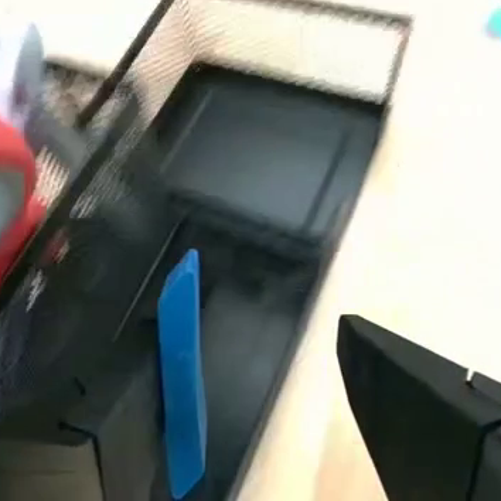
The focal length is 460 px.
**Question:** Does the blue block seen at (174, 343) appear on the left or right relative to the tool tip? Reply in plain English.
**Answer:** Compared with the jaws, the blue block seen at (174, 343) is off to the left.

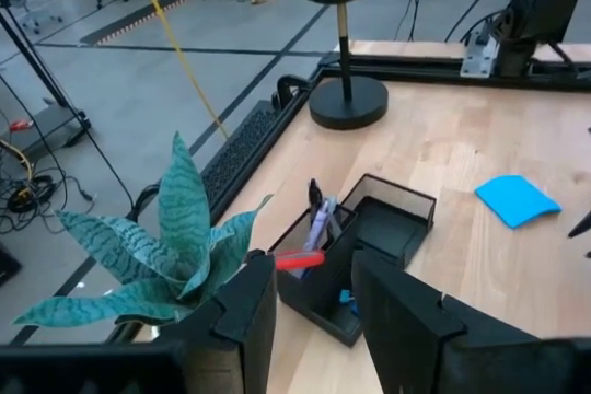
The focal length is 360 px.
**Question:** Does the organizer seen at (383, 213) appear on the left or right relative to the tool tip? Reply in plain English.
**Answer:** Compared with the jaws, the organizer seen at (383, 213) is off to the right.

